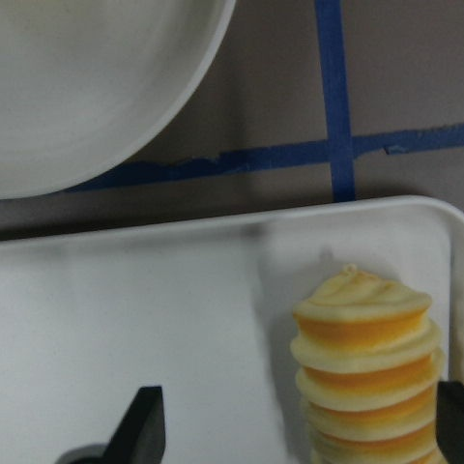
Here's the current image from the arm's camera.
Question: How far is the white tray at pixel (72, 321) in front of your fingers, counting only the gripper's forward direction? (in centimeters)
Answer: 5.6 centimeters

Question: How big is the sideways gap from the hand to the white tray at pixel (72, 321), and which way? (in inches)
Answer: left 4.1 inches

